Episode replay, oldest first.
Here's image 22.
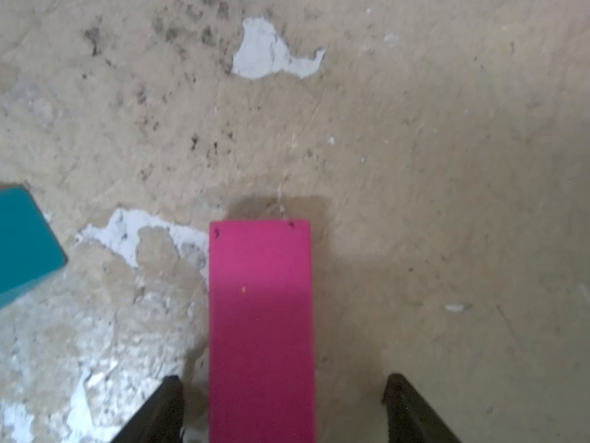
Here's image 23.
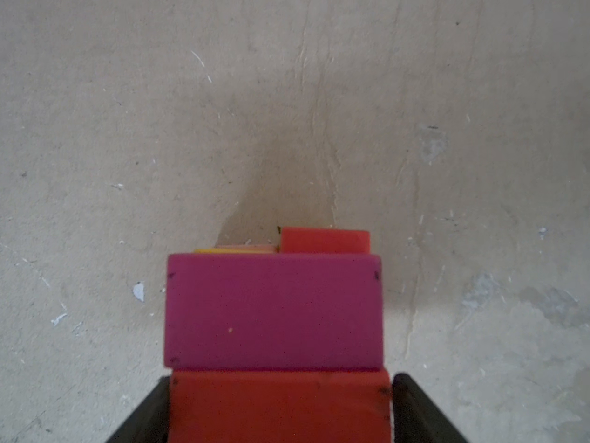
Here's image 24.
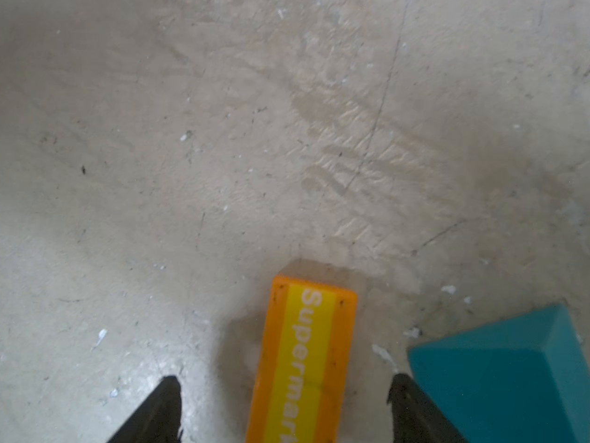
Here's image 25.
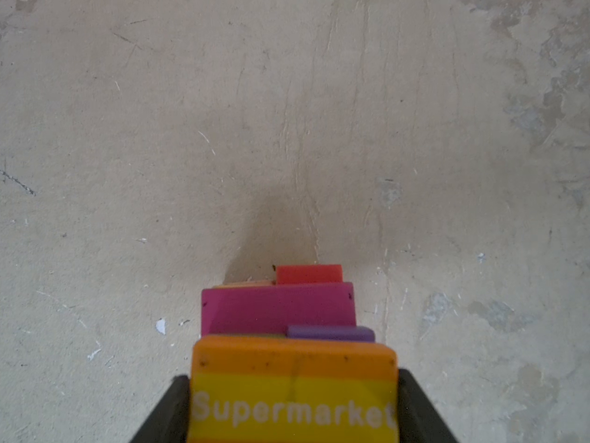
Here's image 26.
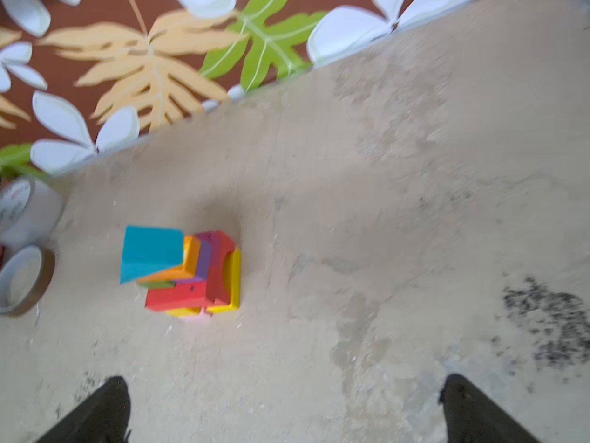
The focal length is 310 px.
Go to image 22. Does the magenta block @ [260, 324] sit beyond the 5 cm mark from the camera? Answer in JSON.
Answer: {"value": true}
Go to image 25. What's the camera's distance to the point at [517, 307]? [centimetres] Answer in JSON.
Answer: {"value_cm": 19.3}
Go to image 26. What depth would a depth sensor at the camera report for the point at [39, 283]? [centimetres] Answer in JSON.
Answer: {"value_cm": 39.3}
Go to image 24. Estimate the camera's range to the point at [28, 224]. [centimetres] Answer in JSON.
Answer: {"value_cm": 12.1}
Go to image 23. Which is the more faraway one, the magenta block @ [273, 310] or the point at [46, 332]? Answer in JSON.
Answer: {"value": "point at [46, 332]"}
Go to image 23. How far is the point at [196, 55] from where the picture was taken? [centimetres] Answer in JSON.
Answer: {"value_cm": 15.1}
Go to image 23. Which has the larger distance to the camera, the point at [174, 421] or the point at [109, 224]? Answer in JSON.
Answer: {"value": "point at [109, 224]"}
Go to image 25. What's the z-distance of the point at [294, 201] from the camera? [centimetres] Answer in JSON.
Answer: {"value_cm": 19.2}
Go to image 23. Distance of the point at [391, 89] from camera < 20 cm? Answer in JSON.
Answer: {"value": true}
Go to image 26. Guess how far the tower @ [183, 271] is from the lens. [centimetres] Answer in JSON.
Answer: {"value_cm": 23.4}
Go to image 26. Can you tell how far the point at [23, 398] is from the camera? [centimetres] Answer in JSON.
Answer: {"value_cm": 33.9}
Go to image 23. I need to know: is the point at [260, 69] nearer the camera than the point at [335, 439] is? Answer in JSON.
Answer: {"value": false}
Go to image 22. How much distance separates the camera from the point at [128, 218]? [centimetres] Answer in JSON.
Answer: {"value_cm": 10.1}
